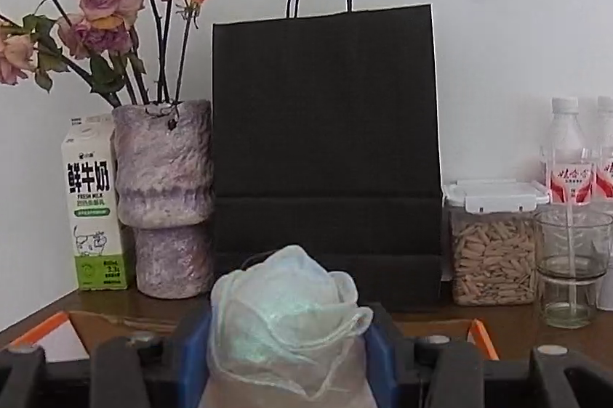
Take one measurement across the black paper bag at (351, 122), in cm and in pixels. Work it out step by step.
Real size ≈ 24.7 cm
Edges: (213, 124), (436, 121)
Size in pixels = √((436 − 213)² + (124 − 121)²) = 223 px
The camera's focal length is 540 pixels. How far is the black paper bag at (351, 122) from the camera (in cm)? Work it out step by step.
Distance = focal length × real size / size in pixels = 540 × 24.7 / 223 = 59.8 cm
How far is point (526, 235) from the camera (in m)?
0.537
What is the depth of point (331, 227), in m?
0.587
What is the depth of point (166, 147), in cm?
61.8
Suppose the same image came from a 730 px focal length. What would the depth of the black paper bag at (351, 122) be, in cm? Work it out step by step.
Distance = focal length × real size / size in pixels = 730 × 24.7 / 223 = 80.9 cm
